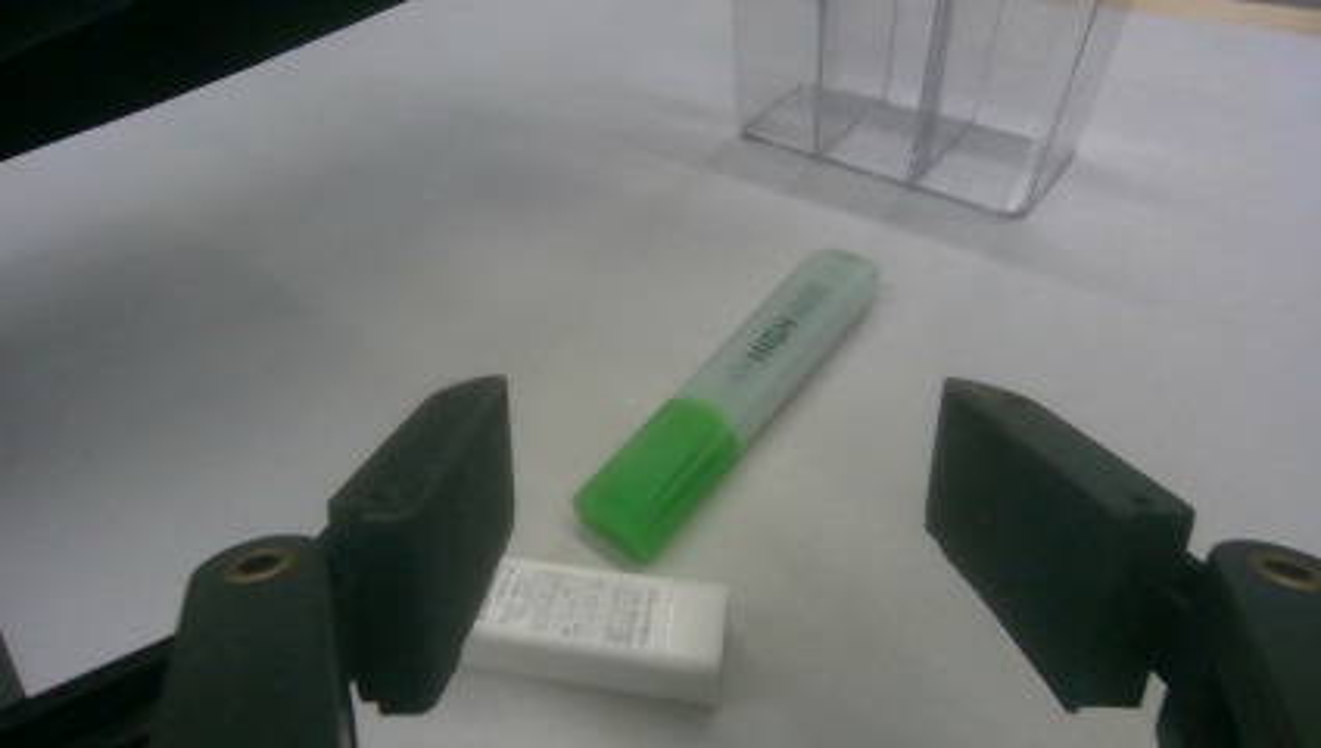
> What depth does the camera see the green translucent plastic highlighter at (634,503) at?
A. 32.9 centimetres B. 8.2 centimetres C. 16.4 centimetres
C
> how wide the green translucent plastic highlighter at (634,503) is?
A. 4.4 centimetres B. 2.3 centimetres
B
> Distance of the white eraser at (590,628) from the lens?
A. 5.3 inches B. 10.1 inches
A
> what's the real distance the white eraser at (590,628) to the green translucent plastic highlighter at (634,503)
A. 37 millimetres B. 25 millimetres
A
